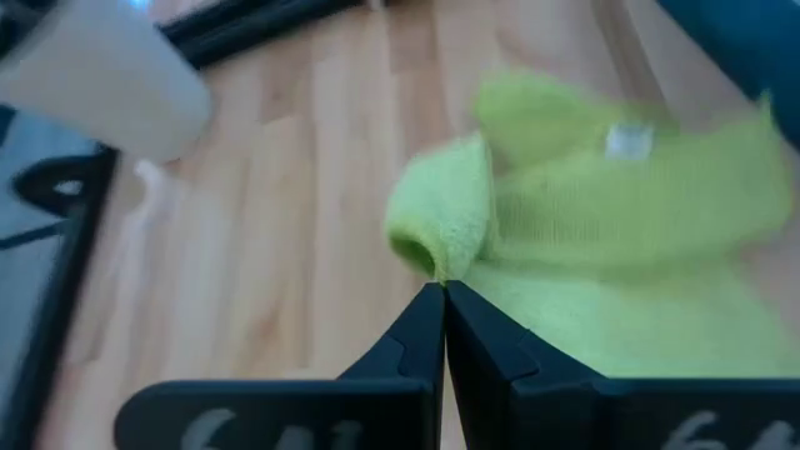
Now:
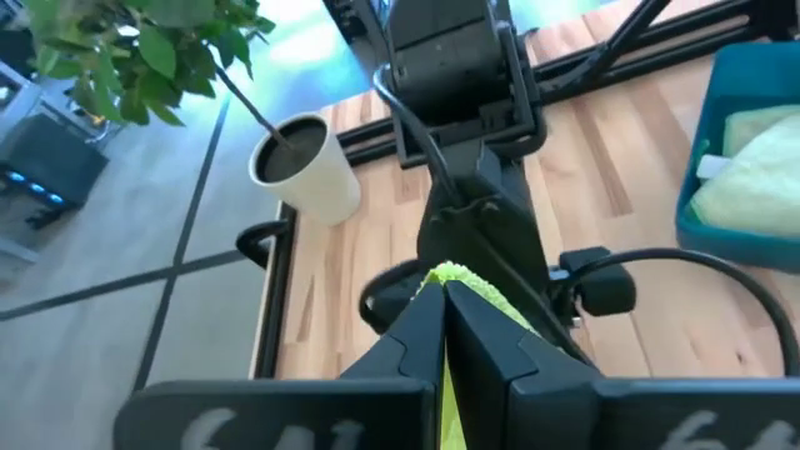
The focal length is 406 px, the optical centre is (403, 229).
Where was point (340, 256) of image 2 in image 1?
[169, 214]
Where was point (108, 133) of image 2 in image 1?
hidden
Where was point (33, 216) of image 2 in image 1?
out of view
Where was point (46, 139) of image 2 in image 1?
out of view
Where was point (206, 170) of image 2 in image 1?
hidden
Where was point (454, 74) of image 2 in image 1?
out of view
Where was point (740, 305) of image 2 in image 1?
out of view
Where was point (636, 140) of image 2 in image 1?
out of view
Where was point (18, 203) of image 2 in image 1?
out of view
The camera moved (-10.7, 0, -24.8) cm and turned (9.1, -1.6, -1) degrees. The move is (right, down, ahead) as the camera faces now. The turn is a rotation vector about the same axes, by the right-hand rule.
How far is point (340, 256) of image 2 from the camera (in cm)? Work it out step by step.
In image 1: (169, 214)
Lens distortion: small
Corrected for the turn = (169, 214) rotated by (-9.1, 1.6, 1) degrees = (182, 275)
Shift in x = 182 - 340 = -158 px
Pixels from centre = 182 - 403 = -221 px
Depth = (focal length * move right - pixels from centre * move ahead) / shift = (406 * (-10.7) - (-221) * (-24.8)) / (-158) = (-4344.2 - 5480.8) / (-158) = -9825 / (-158) = 62.2 cm
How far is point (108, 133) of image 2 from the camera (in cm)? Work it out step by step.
In image 1: hidden, so can't triangulate
Depth by eye: about 337.7 cm
